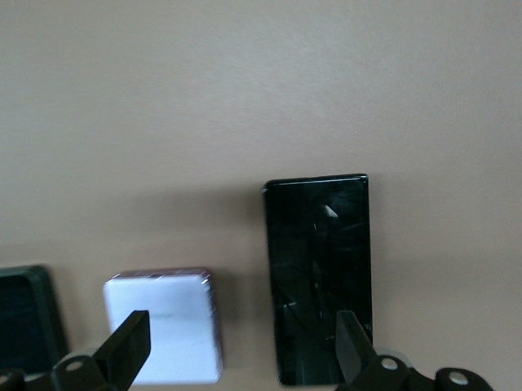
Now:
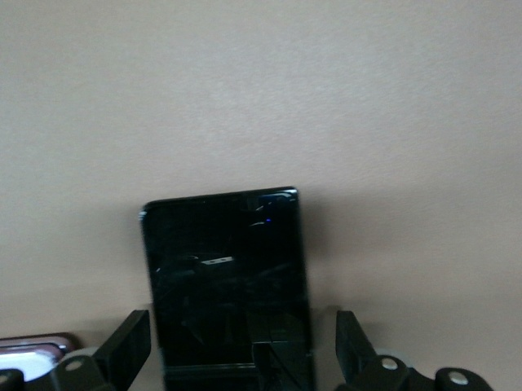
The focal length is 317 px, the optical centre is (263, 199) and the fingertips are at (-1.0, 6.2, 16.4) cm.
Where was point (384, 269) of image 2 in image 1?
[421, 234]
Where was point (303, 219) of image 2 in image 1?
[369, 195]
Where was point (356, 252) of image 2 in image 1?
[403, 221]
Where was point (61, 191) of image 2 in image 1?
[205, 172]
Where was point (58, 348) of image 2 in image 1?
[205, 275]
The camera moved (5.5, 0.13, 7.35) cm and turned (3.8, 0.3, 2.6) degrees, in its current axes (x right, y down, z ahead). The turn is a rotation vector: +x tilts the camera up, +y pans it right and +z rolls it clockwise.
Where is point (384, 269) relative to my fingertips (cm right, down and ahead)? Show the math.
Same point in image 1: (421, 234)
Lens distortion: small
Corrected for the turn = (421, 234) rotated by (-3.8, -0.3, -2.6) degrees = (422, 248)
Parallax in x = 422 − 384 = 38 px
Pixels from centre = 422 − 263 = 159 px
Depth = (focal length × move right − pixels from centre × move ahead) ÷ parallax = (317 × 5.5 − 159 × 7.35) ÷ 38 = (1743.5 − 1168.65) ÷ 38 = 574.85 ÷ 38 = 15.1 cm
Right of the camera = (x − centre x) × depth ÷ focal length = (384 − 263) × 15.1 ÷ 317 = 5.8 cm
Down from the camera = (y − centre y) × depth ÷ focal length = (269 − 199) × 15.1 ÷ 317 = 3.3 cm
From the fingertips = (right, down, depth) − fingertips = (5.8, 3.3, 15.1) − (-1.0, 6.2, 16.4) = (6.8, -2.9, -1.3) cm
Would the fingertips close on that exact spot? no
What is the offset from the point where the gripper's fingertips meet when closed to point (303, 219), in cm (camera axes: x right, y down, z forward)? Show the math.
Same point in image 1: (369, 195)
Lens distortion: small
Corrected for the turn = (369, 195) rotated by (-3.8, -0.3, -2.6) degrees = (367, 211)
Parallax in x = 367 − 303 = 64 px
Pixels from centre = 367 − 263 = 104 px
Depth = (focal length × move right − pixels from centre × move ahead) ÷ parallax = (317 × 5.5 − 104 × 7.35) ÷ 64 = (1743.5 − 764.4) ÷ 64 = 979.1 ÷ 64 = 15.3 cm
Right of the camera = (x − centre x) × depth ÷ focal length = (303 − 263) × 15.3 ÷ 317 = 1.9 cm
Down from the camera = (y − centre y) × depth ÷ focal length = (219 − 199) × 15.3 ÷ 317 = 1.0 cm
From the fingertips = (right, down, depth) − fingertips = (1.9, 1.0, 15.3) − (-1.0, 6.2, 16.4) = (2.9, -5.2, -1.1) cm
Would the fingertips close on that exact spot? no
